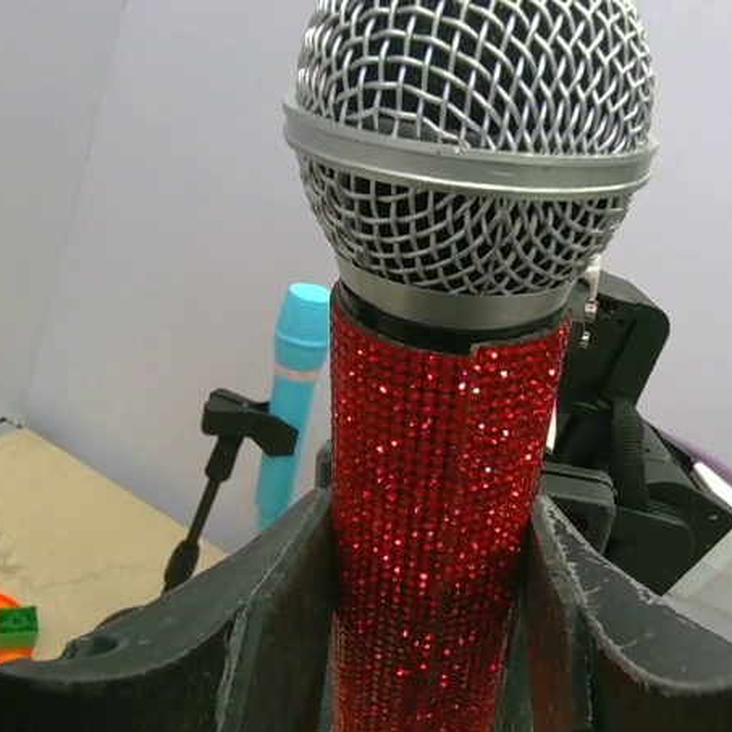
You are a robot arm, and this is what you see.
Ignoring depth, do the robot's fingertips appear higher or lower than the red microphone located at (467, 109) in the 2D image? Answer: Lower
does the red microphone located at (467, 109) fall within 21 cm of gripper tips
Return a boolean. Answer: True
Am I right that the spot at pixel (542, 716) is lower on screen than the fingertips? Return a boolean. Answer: True
